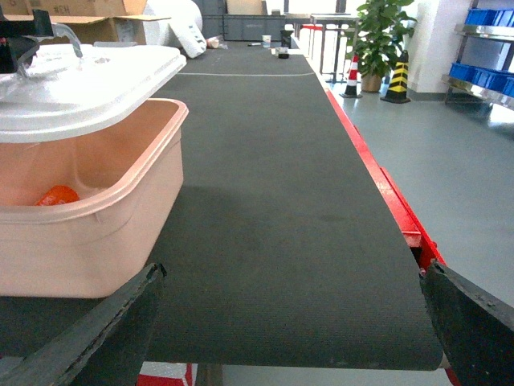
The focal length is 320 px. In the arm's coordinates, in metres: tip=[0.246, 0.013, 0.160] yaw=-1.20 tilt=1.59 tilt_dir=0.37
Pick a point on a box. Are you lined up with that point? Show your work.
Box: pixel (88, 234)
Where the gripper would land if it went straight down: below the picture
Error right in the picture ≈ -0.167 m
Error up in the picture ≈ 0.157 m
Picture right, in the arm's axes = (cos(yaw), sin(yaw)) = (cos(-1.20), sin(-1.20)) = (0.362, -0.932)
Picture up, in the arm's axes = (-sin(yaw), cos(yaw)) = (0.932, 0.362)
Move = error right × picture right + error up × picture up = -0.167 × (0.362, -0.932) + 0.157 × (0.932, 0.362) = (0.086, 0.212) m
Goal = tip + move = (0.246, 0.013) + (0.086, 0.212) = (0.332, 0.225) m
Distance to move = √(0.086² + 0.212²) = 0.229 m
Lined up (within 0.02 m)? 0.229 ≥ 0.02, so no
